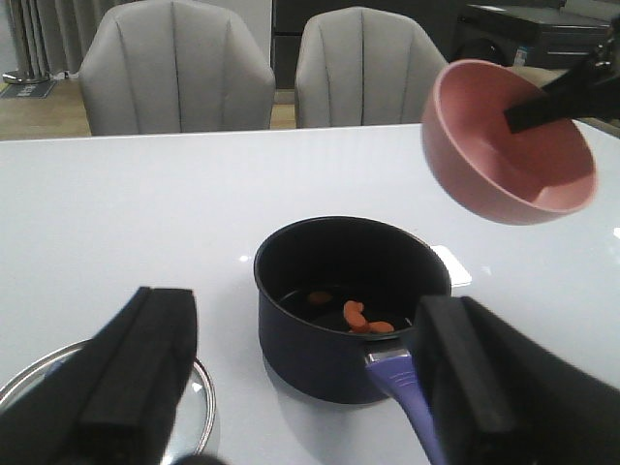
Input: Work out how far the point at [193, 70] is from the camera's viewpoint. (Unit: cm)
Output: 128.2
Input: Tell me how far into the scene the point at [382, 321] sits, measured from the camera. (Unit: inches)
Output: 18.5
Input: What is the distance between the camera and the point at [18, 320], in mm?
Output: 455
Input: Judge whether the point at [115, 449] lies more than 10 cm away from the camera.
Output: no
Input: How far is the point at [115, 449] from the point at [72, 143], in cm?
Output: 84.7
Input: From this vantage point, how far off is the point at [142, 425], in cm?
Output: 7.3
